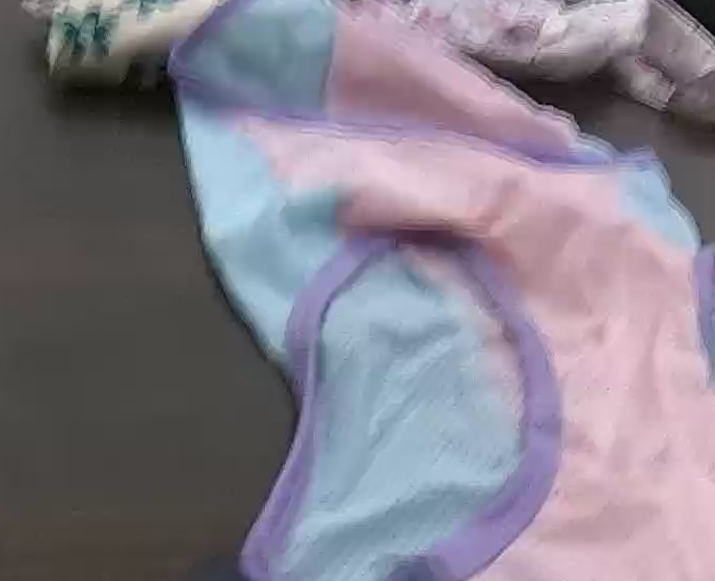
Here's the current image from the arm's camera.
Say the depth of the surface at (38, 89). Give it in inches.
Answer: roughly 14.5 in
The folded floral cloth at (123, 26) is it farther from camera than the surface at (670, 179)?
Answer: no
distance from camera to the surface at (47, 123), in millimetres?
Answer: roughly 333 mm
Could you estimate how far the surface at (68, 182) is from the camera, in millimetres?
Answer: roughly 290 mm
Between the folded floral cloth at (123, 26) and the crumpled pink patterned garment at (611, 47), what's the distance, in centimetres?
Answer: roughly 35.7 cm
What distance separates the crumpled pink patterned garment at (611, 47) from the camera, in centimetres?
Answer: roughly 53.9 cm
